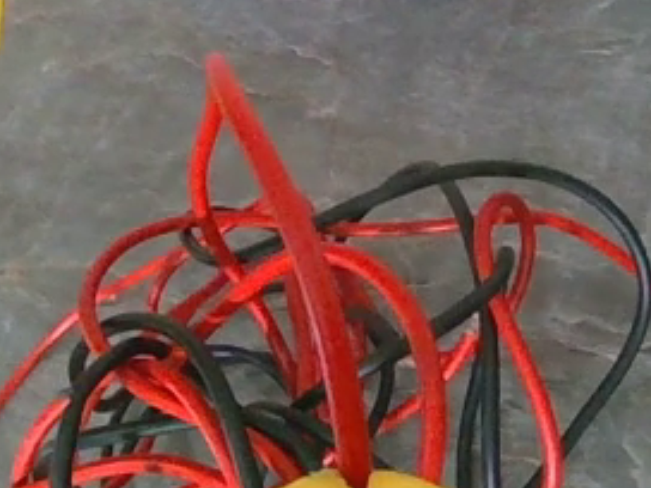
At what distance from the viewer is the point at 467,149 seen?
0.263m

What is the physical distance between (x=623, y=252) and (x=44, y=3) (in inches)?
12.02

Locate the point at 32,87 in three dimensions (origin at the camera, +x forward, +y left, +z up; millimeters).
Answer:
(388, 121, 65)

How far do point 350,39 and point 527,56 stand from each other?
0.067 m

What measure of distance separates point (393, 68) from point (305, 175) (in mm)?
46

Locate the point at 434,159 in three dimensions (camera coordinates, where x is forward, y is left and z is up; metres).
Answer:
(0.267, -0.031, 0.025)

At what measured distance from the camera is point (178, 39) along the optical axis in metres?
0.359

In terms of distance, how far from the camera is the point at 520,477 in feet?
0.679

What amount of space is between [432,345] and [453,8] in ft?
0.549

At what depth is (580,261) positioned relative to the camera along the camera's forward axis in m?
0.228

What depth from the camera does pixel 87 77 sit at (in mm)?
373

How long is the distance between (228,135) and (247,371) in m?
0.095

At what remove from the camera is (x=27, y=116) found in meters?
0.377

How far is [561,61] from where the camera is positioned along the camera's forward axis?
0.265 meters

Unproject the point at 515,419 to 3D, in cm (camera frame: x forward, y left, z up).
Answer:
(21.4, -4.3, -4.0)

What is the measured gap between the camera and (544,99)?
26.0cm

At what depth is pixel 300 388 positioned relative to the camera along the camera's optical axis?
0.229 meters
